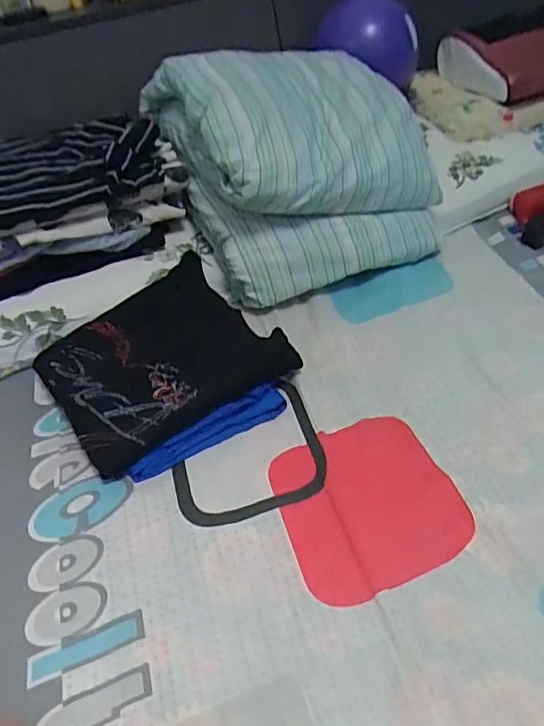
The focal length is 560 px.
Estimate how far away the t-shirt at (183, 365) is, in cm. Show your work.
Opposite edges: (84, 452), (282, 329)
Physical span ~ 31.0 cm
Span in pixels = sqrt((282 - 84)**2 + (452 - 329)**2) = 233 px
Distance = focal length * physical span / span in pixels = 560 * 31.0 / 233 = 74.5 cm
